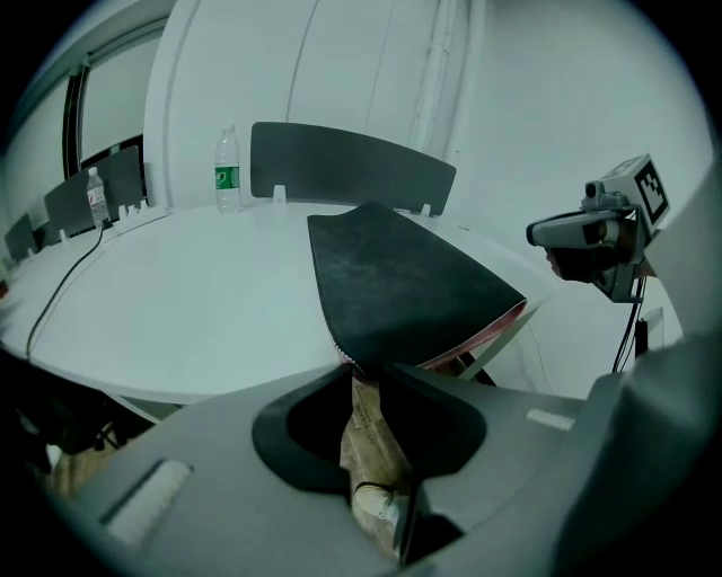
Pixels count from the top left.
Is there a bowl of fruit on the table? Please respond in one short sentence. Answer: No, there is no bowl of fruit on the table.
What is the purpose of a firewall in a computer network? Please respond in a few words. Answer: Filtering network traffic for security
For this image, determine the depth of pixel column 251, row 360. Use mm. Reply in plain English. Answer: That's 101 millimeters.
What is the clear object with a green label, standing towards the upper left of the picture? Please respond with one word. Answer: Bottle
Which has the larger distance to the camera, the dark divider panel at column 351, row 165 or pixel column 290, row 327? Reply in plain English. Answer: Probably the dark divider panel at column 351, row 165.
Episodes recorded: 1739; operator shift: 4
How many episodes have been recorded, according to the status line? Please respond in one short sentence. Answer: According to the status line, 1739 episodes have been recorded.
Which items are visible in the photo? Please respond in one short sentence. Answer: The photo shows a white table, plastic bottles, dark panels, a dark flat item with a zipper edge, cables, and a handheld device bearing a black-and-white marker.
